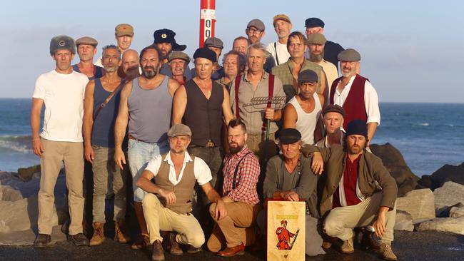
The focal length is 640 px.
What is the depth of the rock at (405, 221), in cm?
823.4
